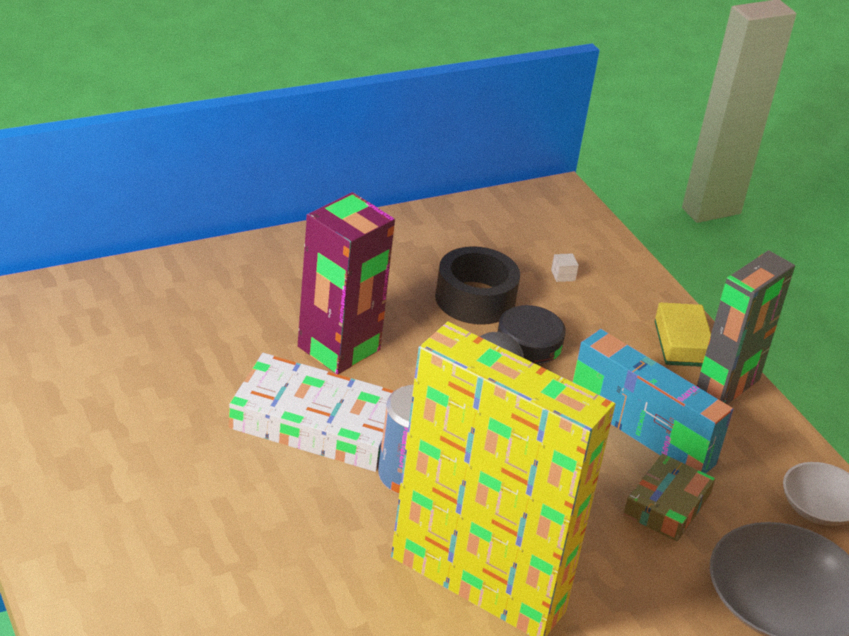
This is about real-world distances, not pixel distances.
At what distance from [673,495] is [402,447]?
31.5cm

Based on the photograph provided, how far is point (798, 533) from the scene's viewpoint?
174.9cm

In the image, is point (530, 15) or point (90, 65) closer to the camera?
point (90, 65)

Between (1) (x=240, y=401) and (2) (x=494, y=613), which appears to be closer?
(2) (x=494, y=613)

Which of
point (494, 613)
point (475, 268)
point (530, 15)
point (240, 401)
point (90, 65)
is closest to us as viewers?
point (494, 613)

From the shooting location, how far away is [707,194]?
3398mm

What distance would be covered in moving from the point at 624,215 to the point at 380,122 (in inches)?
54.40

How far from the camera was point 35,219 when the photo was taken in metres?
1.998

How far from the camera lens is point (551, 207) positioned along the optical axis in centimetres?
226.9

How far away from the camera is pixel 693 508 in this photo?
1.770 meters

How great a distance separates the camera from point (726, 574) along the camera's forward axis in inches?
67.44

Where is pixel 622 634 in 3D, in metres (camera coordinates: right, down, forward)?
(0.207, 0.331, 1.650)

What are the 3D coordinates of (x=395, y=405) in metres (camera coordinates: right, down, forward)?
(-0.031, 0.096, 1.730)

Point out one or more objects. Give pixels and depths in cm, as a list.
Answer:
- sponge [683, 333]: 201.3 cm

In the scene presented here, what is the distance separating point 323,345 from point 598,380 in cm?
33.5

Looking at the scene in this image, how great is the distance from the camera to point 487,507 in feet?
5.173

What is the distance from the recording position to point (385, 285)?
1908 mm

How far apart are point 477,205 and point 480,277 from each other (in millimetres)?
185
